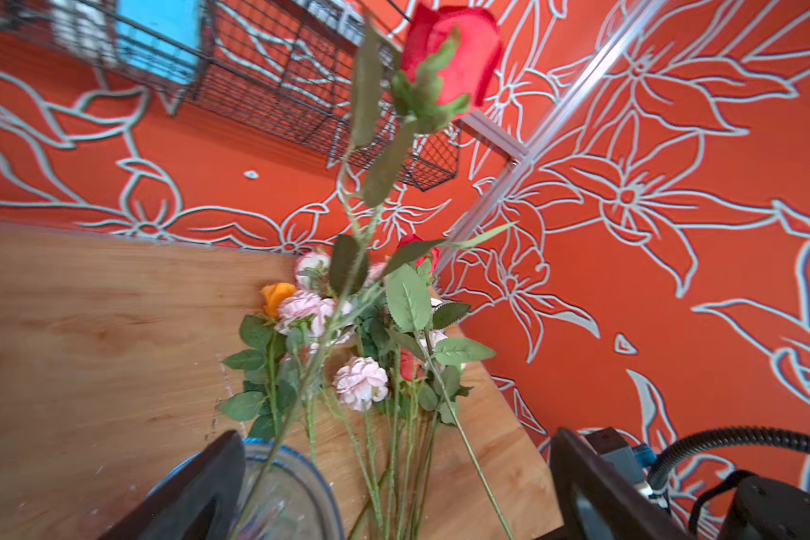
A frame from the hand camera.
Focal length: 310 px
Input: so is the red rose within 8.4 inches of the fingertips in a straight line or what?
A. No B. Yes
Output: B
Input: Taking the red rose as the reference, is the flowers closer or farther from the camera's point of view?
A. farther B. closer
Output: A
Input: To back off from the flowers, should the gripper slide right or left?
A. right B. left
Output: A
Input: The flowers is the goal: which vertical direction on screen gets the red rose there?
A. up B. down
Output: B
